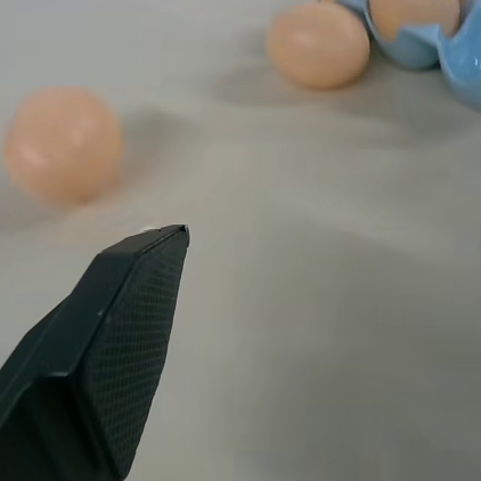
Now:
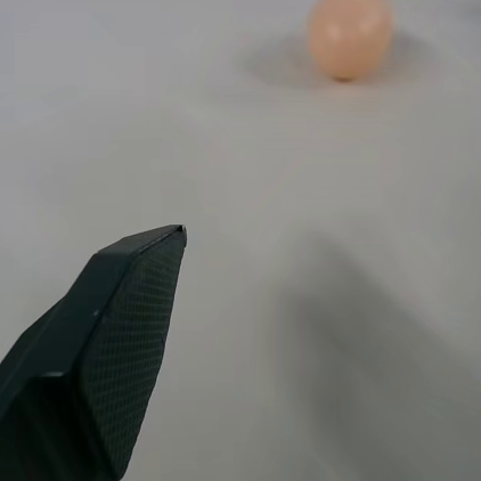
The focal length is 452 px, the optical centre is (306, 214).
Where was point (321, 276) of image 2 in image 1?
out of view
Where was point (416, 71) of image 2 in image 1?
[170, 181]
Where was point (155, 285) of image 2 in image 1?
on the gripper
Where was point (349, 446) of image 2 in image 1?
out of view
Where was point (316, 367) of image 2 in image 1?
out of view
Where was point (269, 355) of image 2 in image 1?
out of view
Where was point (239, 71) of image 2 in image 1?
out of view
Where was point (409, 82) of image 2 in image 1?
[162, 200]
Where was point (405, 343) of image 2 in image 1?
out of view
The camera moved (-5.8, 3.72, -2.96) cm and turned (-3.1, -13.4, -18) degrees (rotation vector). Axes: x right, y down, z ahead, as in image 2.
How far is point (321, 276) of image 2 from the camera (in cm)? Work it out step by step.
In image 1: out of view, so can't triangulate
Depth ≈ 13.9 cm
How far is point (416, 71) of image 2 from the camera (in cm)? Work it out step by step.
In image 1: (170, 181)
Lens distortion: small
Corrected for the turn = (170, 181) rotated by (3.1, 13.4, 18) degrees = (297, 135)
Shift in x = 297 - 416 = -119 px
Pixels from centre = 297 - 306 = -9 px
Depth = (focal length × move right - pixels from centre × move ahead) / shift = (452 × (-5.8) - (-9) × (-2.96)) / (-119) = (-2621.6 - 26.64) / (-119) = -2648.24 / (-119) = 22.3 cm
